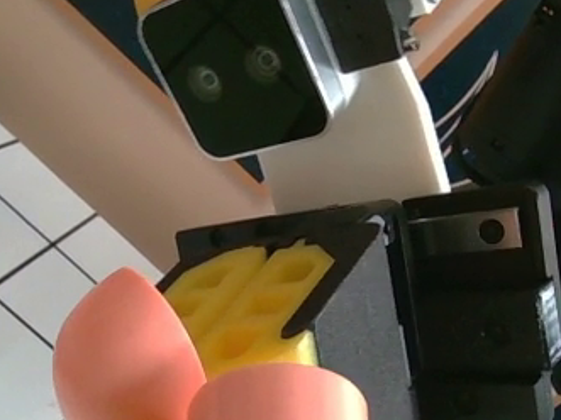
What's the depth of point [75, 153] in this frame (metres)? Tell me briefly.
From the viewpoint of this photo, point [75, 153] is 0.710 m away.
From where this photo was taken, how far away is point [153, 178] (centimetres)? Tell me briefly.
Seen from the camera, point [153, 178] lies at a depth of 70.5 cm.
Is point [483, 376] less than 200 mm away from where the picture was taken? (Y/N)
Y
